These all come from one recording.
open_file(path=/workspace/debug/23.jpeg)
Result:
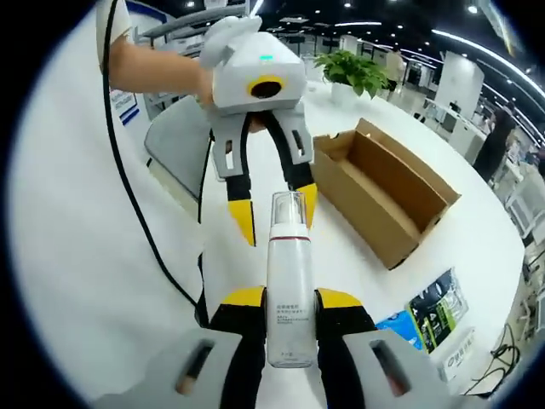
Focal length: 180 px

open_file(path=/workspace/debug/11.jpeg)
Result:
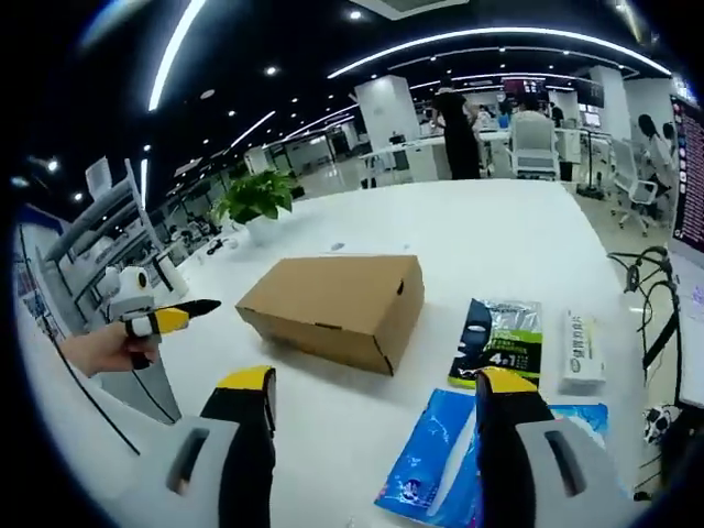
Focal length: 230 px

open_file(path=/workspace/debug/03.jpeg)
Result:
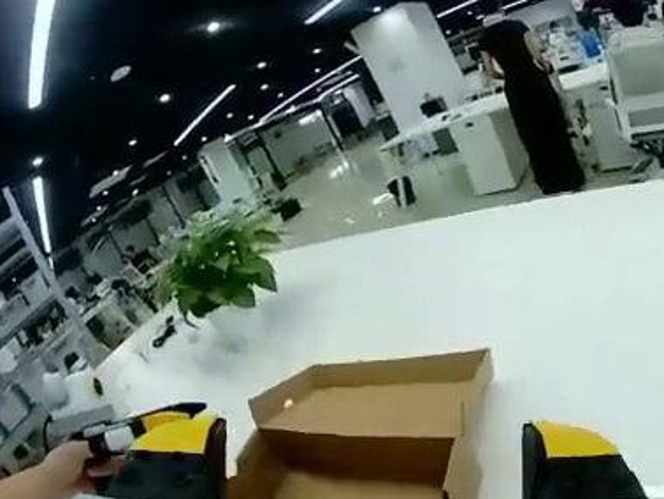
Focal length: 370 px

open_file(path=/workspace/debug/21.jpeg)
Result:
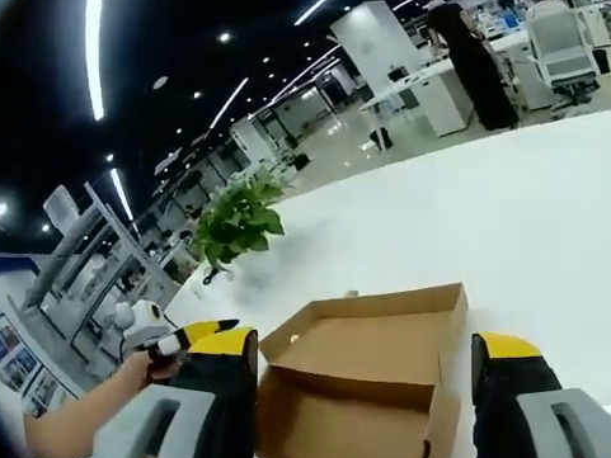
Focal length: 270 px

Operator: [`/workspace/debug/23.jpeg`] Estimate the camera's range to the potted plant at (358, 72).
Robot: approx. 23.2 inches
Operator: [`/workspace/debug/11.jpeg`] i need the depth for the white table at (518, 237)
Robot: approx. 17.8 inches
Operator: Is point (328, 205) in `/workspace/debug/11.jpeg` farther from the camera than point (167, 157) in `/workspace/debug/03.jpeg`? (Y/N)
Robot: N
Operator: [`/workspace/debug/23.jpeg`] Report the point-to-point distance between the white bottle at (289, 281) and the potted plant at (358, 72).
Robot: approx. 34.6 inches
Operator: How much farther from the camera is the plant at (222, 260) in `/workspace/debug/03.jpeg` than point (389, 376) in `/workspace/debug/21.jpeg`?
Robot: 22.7 inches
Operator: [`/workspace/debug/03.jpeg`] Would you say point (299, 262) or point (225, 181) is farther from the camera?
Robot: point (225, 181)
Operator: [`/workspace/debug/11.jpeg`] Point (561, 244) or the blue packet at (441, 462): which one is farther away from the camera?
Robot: point (561, 244)
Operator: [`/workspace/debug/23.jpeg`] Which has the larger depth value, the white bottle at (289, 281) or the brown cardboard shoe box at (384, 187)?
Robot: the brown cardboard shoe box
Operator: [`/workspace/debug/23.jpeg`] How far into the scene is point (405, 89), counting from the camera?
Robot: approx. 138.3 inches
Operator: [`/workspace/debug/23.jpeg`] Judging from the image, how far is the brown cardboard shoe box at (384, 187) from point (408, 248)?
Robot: approx. 8.3 inches
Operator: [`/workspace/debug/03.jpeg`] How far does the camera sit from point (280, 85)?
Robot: approx. 216.2 inches
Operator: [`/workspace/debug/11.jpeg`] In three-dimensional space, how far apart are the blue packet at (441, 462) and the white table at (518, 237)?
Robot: approx. 19.1 inches
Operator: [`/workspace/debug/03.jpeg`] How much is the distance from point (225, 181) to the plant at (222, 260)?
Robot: approx. 199.5 inches
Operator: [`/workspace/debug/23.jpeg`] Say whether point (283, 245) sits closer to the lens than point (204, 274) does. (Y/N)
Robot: Y
